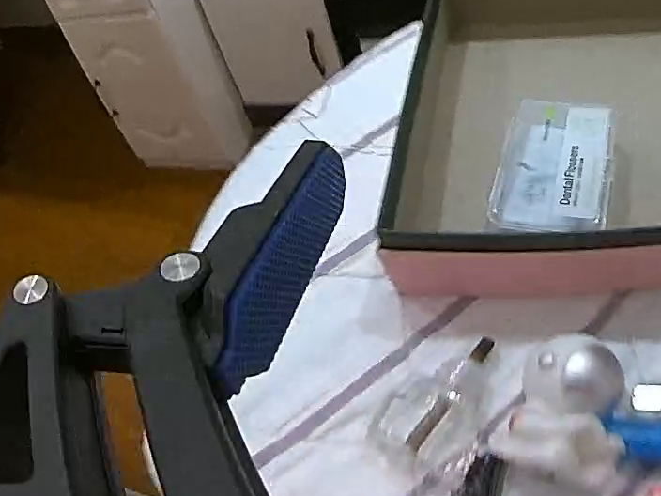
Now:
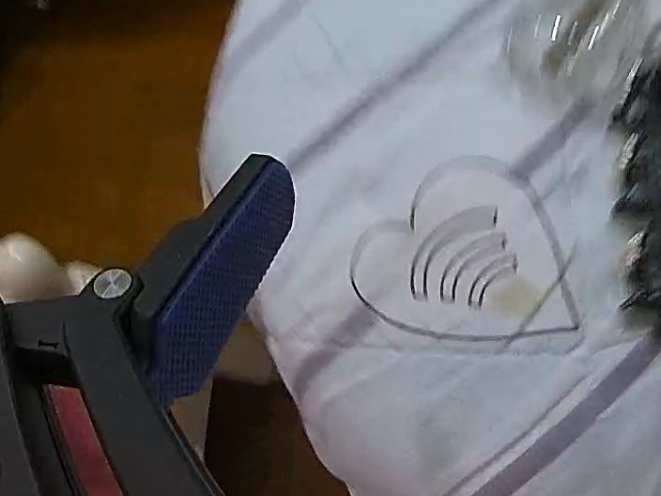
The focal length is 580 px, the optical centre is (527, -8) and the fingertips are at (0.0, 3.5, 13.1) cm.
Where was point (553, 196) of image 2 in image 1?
out of view
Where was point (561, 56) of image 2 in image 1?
[416, 443]
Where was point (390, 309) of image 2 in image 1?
out of view
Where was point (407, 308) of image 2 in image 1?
out of view
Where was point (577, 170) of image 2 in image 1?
out of view
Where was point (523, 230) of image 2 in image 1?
out of view
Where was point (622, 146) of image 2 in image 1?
out of view
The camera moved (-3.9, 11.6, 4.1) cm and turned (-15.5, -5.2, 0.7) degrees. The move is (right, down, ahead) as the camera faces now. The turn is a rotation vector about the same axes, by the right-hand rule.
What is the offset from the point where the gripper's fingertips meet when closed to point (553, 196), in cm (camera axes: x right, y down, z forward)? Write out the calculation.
Match in image 1: out of view, so can't triangulate
Depth ~ 17.3 cm
Right of the camera ~ 0.8 cm
Down from the camera ~ 6.4 cm
From the fingertips = (right, down, depth) - fingertips = (0.8, 6.4, 17.3) - (0.0, 3.5, 13.1) = (0.8, 2.9, 4.2) cm
Between the fingers? no
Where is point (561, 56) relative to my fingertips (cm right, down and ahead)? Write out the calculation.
Match in image 1: (416, 443)
Lens distortion: too large to triangulate
Depth ~ 20.8 cm
Right of the camera = (x - centre x) * depth / focal length = (561 - 527) * 20.8 / 580 = 1.2 cm
Down from the camera = (y - centre y) * depth / focal length = (56 - (-8)) * 20.8 / 580 = 2.3 cm
From the fingertips = (right, down, depth) - fingertips = (1.2, 2.3, 20.8) - (0.0, 3.5, 13.1) = (1.2, -1.2, 7.7) cm
Between the fingers? no
